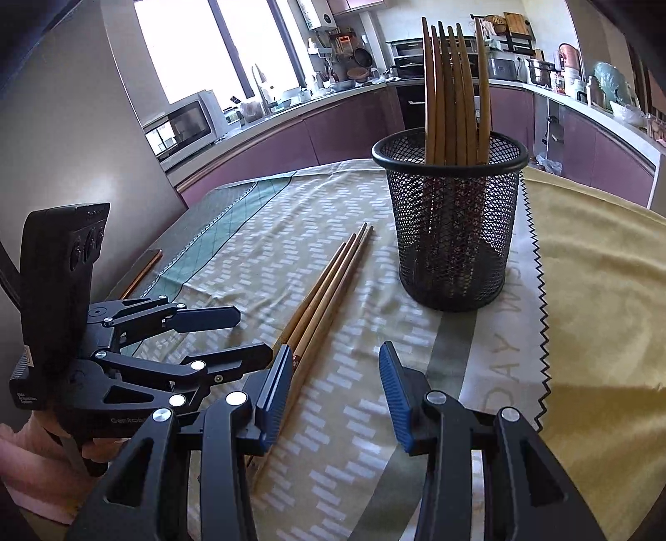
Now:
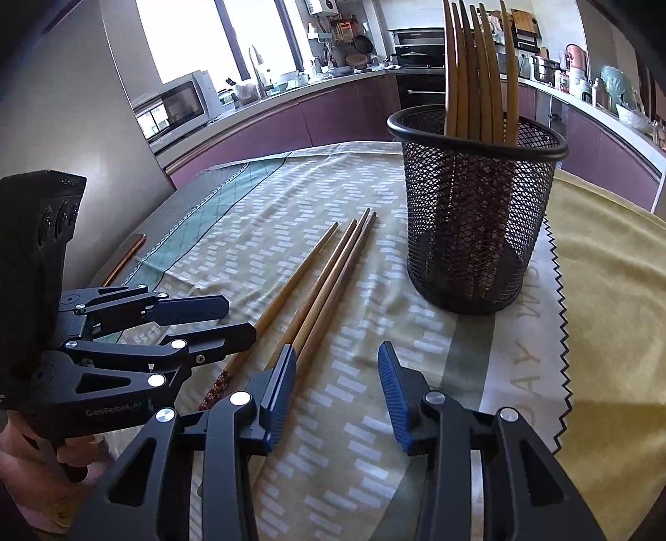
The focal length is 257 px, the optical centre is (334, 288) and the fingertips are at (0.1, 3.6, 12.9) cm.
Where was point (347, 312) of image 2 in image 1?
[346, 314]
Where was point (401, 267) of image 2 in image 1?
[393, 273]
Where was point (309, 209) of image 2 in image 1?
[314, 225]
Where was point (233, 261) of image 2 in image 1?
[247, 274]
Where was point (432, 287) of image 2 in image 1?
[419, 289]
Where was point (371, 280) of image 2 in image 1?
[367, 286]
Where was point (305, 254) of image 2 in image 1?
[311, 265]
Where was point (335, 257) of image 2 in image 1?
[336, 267]
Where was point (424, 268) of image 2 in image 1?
[412, 273]
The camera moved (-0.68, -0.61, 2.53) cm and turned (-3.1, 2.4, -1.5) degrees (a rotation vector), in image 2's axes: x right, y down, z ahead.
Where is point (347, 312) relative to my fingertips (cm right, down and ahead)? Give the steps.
Match in image 1: (346, 314)
Lens distortion: small
Without the rotation = (346, 314) rotated by (3.1, -2.4, 1.5) degrees = (335, 300)
Disparity in x = 335 - 347 = -12 px
Pixels from centre = 335 - 334 = 1 px
Depth = (focal length * move right - pixels from centre * move ahead) / disparity = (257 * (-0.68) - 1 * 2.53) / (-12) = (-174.76 - 2.53) / (-12) = -177.29 / (-12) = 14.8 cm
Right of the camera = (x - centre x) * depth / focal length = (347 - 334) * 14.8 / 257 = 0.7 cm
Down from the camera = (y - centre y) * depth / focal length = (312 - 288) * 14.8 / 257 = 1.4 cm
Offset = (right, down, depth) - fingertips = (0.7, 1.4, 14.8) - (0.1, 3.6, 12.9) = (0.6, -2.2, 1.9) cm
Is that point where the fingertips would close? no
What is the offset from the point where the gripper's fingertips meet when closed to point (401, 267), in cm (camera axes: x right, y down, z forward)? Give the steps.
Match in image 1: (393, 273)
Lens distortion: small
Without the rotation = (393, 273) rotated by (3.1, -2.4, 1.5) degrees = (383, 261)
Disparity in x = 383 - 401 = -18 px
Pixels from centre = 383 - 334 = 49 px
Depth = (focal length * move right - pixels from centre * move ahead) / disparity = (257 * (-0.68) - 49 * 2.53) / (-18) = (-174.76 - 123.97) / (-18) = -298.73 / (-18) = 16.6 cm
Right of the camera = (x - centre x) * depth / focal length = (401 - 334) * 16.6 / 257 = 4.3 cm
Down from the camera = (y - centre y) * depth / focal length = (267 - 288) * 16.6 / 257 = -1.4 cm
Offset = (right, down, depth) - fingertips = (4.3, -1.4, 16.6) - (0.1, 3.6, 12.9) = (4.2, -5.0, 3.7) cm
Is that point where the fingertips would close? no
